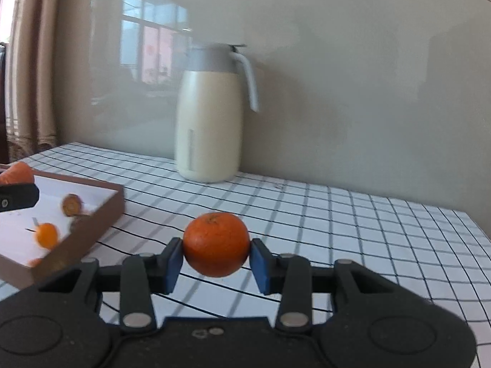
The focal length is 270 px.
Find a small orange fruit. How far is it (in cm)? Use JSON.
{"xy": [47, 232], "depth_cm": 28.9}
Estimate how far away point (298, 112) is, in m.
0.547
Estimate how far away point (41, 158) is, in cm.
62.3
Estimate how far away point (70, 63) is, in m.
0.727
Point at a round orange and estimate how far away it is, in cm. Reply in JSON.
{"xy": [216, 240], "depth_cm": 13.3}
